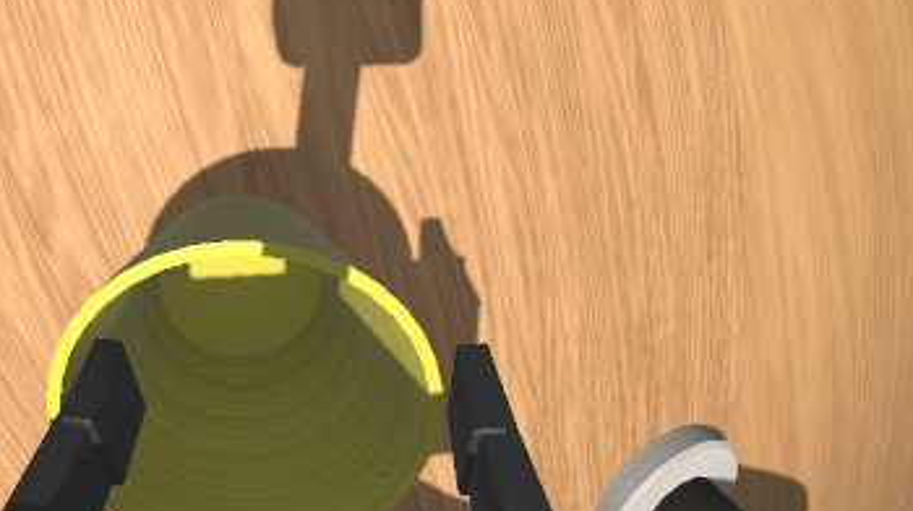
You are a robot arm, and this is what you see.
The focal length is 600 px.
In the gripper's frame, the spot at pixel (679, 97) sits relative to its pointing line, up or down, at 2.0 centimetres up.
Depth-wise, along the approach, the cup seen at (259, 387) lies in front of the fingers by 4.3 centimetres.
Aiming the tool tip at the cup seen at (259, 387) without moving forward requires 1.8 centimetres left and 5.2 centimetres down.
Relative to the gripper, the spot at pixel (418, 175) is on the right.
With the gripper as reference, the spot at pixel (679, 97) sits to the right.
